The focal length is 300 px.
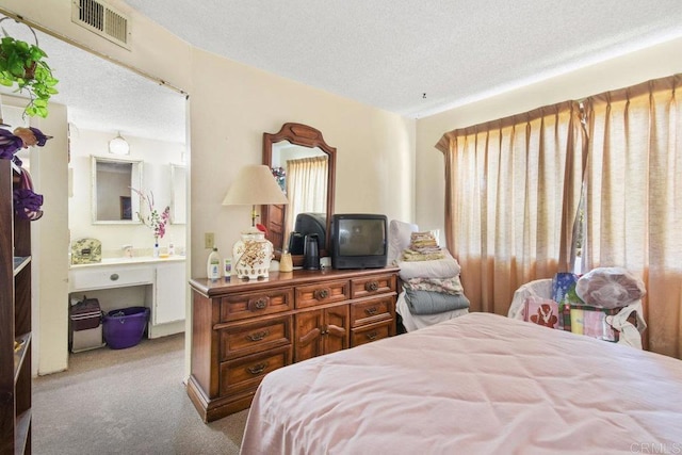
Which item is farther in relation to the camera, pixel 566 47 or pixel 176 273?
pixel 176 273

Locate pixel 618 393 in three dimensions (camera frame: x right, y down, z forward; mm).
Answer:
(898, 538, 983)

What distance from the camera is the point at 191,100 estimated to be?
2156mm

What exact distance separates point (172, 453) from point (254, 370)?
0.57 meters

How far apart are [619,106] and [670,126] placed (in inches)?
13.0

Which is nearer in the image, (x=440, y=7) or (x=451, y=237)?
(x=440, y=7)

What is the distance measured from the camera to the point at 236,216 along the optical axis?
236cm

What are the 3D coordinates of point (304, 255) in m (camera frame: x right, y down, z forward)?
(-0.32, 0.24, 2.67)

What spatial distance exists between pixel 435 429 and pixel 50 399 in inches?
106

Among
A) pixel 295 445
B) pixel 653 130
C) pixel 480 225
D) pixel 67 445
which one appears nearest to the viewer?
pixel 295 445

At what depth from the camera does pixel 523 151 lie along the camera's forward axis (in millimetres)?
2678

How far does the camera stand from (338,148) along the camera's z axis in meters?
3.00

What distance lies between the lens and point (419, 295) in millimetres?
2711

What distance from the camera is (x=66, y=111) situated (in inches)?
94.9

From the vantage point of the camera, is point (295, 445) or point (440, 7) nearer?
point (295, 445)

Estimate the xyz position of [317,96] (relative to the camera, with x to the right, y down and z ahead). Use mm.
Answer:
(-223, -1217, 2820)

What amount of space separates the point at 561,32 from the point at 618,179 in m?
1.11

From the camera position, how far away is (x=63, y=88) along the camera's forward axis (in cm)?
205

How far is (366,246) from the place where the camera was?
9.09ft

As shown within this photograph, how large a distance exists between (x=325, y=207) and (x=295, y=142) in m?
0.65

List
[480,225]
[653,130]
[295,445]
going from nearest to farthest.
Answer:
[295,445] → [653,130] → [480,225]

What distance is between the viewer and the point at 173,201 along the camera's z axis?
3645 mm

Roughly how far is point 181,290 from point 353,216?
2111 millimetres
